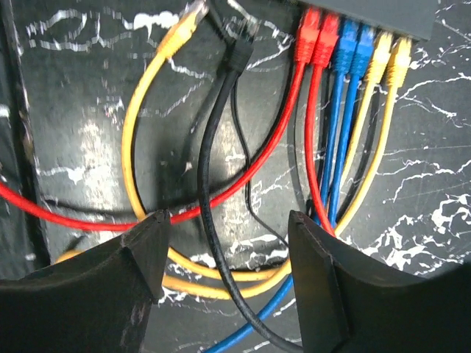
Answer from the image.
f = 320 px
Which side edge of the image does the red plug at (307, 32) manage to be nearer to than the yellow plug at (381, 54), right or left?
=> Left.
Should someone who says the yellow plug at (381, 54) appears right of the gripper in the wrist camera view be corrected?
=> No.
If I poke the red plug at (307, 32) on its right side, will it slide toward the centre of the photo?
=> Yes.
